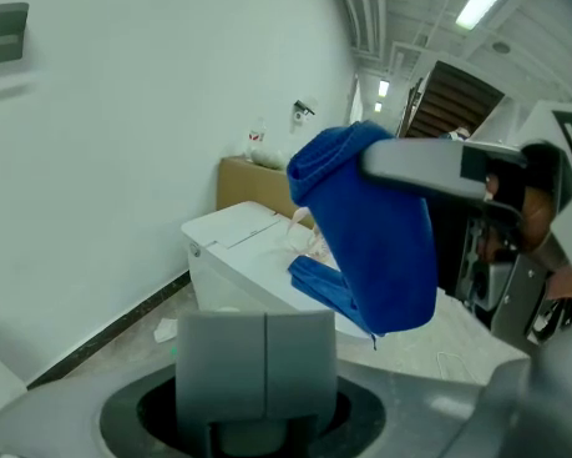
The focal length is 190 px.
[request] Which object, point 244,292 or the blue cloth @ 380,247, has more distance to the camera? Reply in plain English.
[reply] point 244,292
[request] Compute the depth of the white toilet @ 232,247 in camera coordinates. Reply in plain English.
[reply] Its depth is about 51.9 centimetres.
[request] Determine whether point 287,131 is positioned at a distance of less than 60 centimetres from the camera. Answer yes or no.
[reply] no
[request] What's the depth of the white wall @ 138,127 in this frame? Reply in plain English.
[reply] The white wall @ 138,127 sits about 44.7 centimetres away.
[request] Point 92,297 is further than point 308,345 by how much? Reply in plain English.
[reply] About 35.4 centimetres further away.
